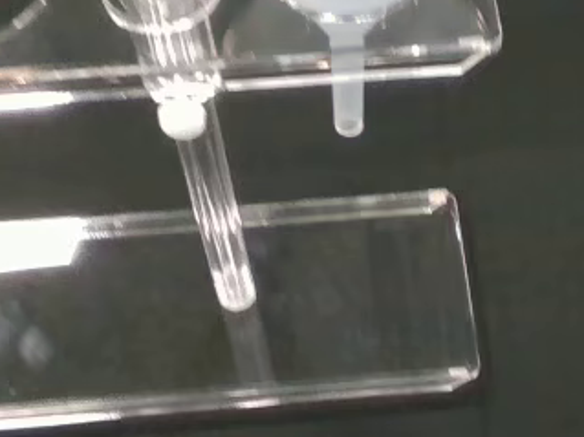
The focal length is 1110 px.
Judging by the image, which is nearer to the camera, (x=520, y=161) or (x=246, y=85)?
(x=246, y=85)

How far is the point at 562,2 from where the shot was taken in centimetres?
57.9

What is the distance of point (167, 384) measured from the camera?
461 millimetres

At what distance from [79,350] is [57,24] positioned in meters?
0.184

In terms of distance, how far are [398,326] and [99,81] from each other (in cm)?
19.8

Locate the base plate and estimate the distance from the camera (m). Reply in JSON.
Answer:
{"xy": [141, 322], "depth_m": 0.480}

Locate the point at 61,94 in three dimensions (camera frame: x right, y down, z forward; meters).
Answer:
(-0.064, -0.035, 0.318)

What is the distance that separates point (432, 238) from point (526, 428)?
9.7cm

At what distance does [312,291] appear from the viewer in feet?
1.578

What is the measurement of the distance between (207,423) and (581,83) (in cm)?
24.8

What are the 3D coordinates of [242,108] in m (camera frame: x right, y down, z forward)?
(-0.024, -0.054, 0.552)

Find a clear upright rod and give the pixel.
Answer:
(171, 30)

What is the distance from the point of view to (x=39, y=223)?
0.517 meters

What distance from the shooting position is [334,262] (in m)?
0.490

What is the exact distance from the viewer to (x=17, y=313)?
488 millimetres

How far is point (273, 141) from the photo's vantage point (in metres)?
0.538

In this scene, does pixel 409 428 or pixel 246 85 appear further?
pixel 409 428

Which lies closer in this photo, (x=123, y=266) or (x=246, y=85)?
(x=246, y=85)

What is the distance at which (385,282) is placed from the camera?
0.481m
